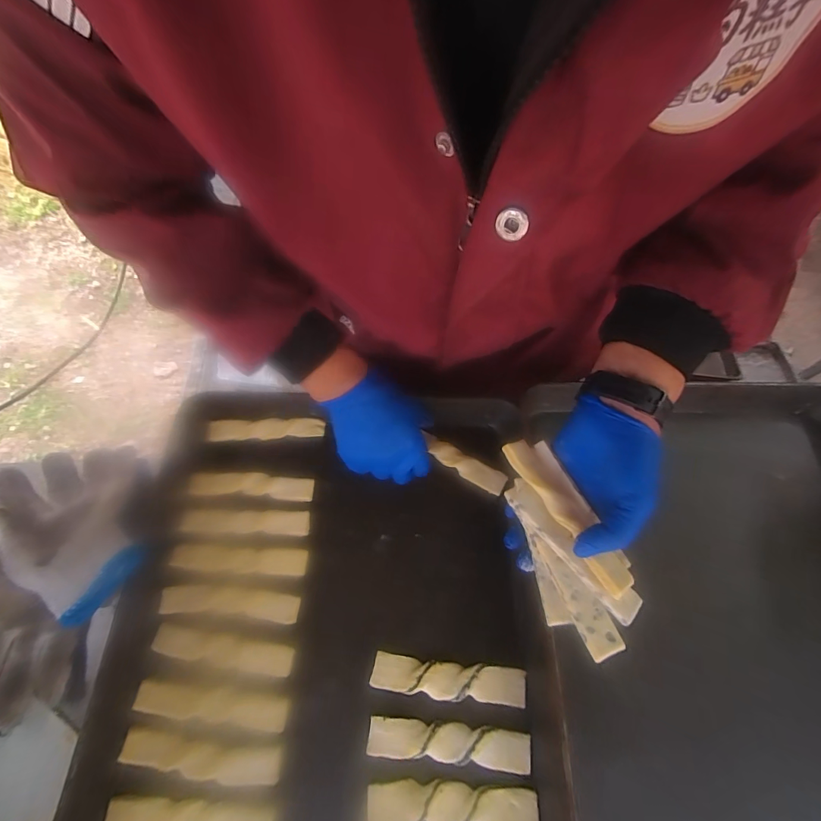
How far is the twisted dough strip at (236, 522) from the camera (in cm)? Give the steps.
Edges: (179, 523), (309, 523)
Actual size: about 14.7 cm
Size in pixels = 309 - 179 = 130 px
Focal length: about 400 px
Depth = focal length * actual size / size in pixels = 400 * 14.7 / 130 = 45.2 cm
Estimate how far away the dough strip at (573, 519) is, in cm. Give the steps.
Edges: (518, 440), (630, 588)
Actual size: about 15.0 cm
Size in pixels = sqrt((630 - 518)^2 + (588 - 440)^2) = 186 px
Depth = focal length * actual size / size in pixels = 400 * 15.0 / 186 = 32.3 cm
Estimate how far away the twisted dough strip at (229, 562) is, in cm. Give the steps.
Edges: (170, 556), (307, 564)
Actual size: about 15.0 cm
Size in pixels = sqrt((307 - 170)^2 + (564 - 556)^2) = 137 px
Depth = focal length * actual size / size in pixels = 400 * 15.0 / 137 = 43.8 cm
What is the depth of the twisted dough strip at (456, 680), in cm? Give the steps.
Edges: (371, 672), (526, 691)
Actual size: about 14.8 cm
Size in pixels = sqrt((526 - 371)^2 + (691 - 672)^2) = 156 px
Depth = focal length * actual size / size in pixels = 400 * 14.8 / 156 = 37.9 cm
